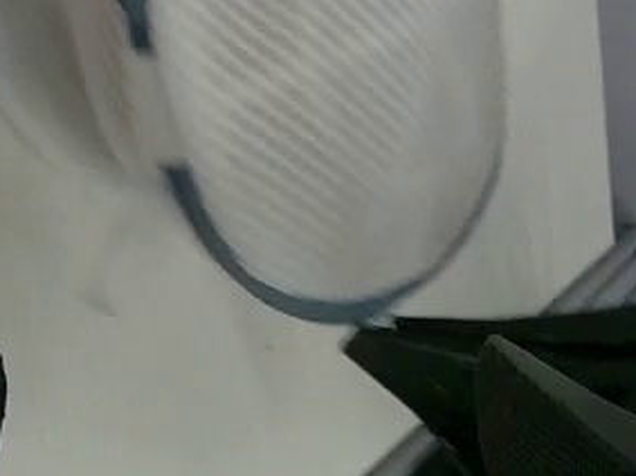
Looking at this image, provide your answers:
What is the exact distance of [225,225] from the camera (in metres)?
0.20

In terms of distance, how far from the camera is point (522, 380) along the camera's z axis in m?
0.13

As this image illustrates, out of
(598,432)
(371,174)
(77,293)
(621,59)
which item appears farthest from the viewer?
(621,59)

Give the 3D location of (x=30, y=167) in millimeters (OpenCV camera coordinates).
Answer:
(-92, -23, 275)

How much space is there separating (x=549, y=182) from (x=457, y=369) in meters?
0.38

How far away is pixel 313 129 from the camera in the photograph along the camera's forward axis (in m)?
0.21

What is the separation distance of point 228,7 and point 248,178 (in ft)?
0.12

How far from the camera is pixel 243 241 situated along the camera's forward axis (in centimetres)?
20.5

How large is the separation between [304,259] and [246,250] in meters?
0.02

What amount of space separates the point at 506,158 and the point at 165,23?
0.41 m

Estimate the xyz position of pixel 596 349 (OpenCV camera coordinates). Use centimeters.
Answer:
(7.3, 3.0, 24.0)

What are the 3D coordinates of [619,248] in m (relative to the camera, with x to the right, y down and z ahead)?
(0.244, 0.009, 0.741)

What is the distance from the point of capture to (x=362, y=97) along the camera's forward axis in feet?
0.75

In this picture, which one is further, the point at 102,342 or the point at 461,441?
the point at 102,342

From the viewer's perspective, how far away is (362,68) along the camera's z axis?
227mm

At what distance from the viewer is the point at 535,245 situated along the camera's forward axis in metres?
0.60

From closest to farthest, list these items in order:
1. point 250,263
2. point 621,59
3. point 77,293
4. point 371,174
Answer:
1. point 250,263
2. point 371,174
3. point 77,293
4. point 621,59

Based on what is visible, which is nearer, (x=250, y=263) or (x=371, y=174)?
(x=250, y=263)

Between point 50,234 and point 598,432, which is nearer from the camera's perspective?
point 598,432

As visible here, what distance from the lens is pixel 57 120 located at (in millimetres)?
283

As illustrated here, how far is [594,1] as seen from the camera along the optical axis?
2.188ft

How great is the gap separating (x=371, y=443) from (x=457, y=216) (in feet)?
0.67

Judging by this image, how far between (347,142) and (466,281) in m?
0.31
